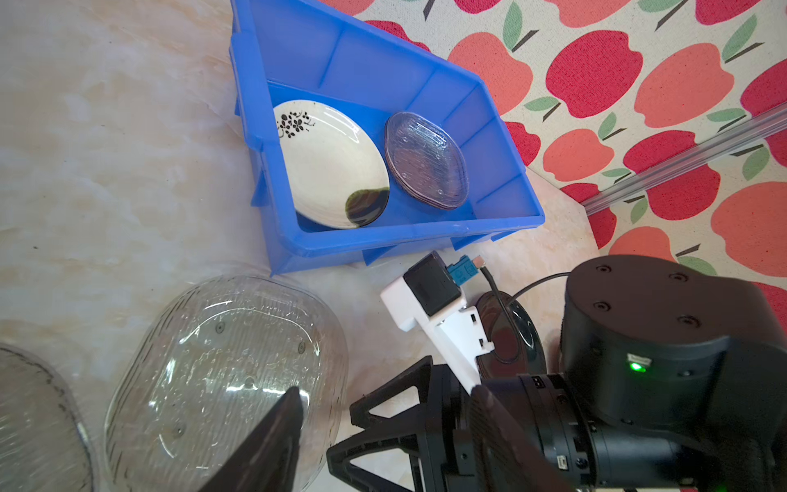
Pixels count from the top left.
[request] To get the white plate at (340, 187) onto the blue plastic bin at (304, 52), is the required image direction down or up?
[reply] up
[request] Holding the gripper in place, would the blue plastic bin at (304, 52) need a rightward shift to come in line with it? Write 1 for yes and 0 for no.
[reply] 1
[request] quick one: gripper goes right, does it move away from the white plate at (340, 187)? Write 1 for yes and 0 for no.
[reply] 1
